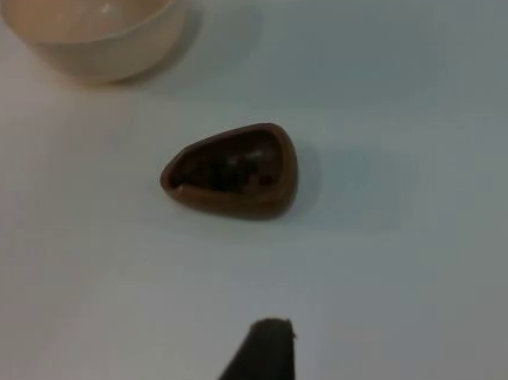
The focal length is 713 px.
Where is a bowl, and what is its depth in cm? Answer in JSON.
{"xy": [96, 2], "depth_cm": 62.6}
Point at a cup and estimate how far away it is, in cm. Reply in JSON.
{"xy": [231, 171], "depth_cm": 49.8}
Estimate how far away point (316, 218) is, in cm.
48.3
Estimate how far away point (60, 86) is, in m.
0.590
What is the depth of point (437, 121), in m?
0.532
